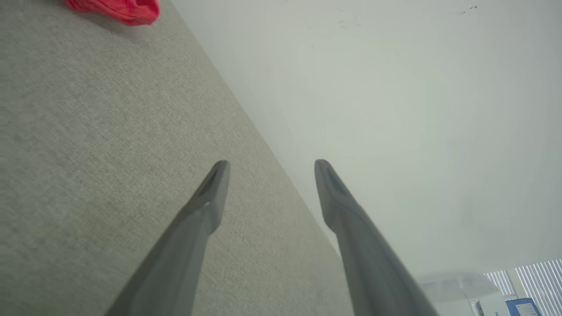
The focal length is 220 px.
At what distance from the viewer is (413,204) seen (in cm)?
77.3

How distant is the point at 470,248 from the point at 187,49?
1246 mm

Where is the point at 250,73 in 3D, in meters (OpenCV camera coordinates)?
(-0.076, -0.205, 0.565)

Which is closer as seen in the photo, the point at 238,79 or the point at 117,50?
the point at 117,50

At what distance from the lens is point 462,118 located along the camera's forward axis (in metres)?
0.584

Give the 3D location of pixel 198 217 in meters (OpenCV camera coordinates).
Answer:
(-0.028, 0.023, 0.075)

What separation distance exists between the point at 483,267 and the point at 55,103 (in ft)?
4.643

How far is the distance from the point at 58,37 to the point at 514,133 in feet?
3.167

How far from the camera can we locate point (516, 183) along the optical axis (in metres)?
0.680

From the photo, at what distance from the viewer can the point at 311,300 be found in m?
0.373

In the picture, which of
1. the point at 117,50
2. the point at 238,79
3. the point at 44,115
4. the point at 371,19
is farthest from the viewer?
the point at 238,79

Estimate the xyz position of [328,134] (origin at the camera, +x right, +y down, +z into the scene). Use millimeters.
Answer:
(149, -53, 644)

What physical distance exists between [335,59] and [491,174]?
25.59 inches

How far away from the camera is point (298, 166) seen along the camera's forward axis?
719 millimetres

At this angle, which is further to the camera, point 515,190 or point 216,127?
point 515,190

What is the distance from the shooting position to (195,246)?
0.224 feet

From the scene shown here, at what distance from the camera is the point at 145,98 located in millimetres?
214

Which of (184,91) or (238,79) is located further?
(238,79)

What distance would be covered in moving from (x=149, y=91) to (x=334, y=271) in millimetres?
577

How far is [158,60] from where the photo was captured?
25.2cm

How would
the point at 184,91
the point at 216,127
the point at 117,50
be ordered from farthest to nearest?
the point at 216,127 → the point at 184,91 → the point at 117,50

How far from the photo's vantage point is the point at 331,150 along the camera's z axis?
2.213 feet

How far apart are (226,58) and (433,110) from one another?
0.577 m
